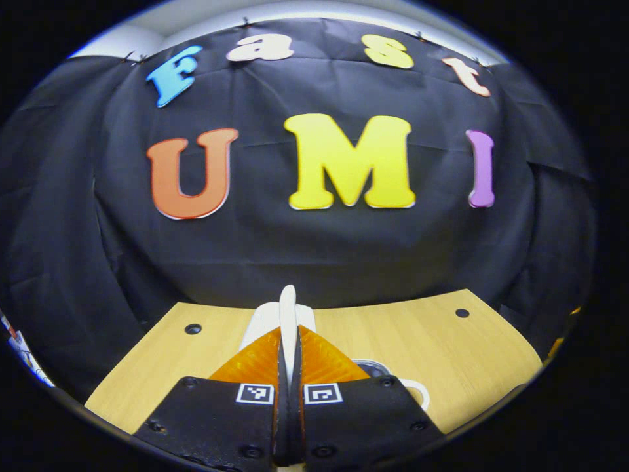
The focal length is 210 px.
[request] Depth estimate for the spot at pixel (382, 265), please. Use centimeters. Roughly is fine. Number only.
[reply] 60
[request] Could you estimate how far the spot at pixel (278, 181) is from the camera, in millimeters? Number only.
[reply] 534
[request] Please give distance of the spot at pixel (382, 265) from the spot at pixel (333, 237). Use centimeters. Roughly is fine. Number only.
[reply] 18
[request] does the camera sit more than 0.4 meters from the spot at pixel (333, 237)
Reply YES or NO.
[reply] YES
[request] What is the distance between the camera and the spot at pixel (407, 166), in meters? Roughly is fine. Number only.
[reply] 0.53
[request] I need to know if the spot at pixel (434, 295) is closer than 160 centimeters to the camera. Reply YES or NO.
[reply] YES
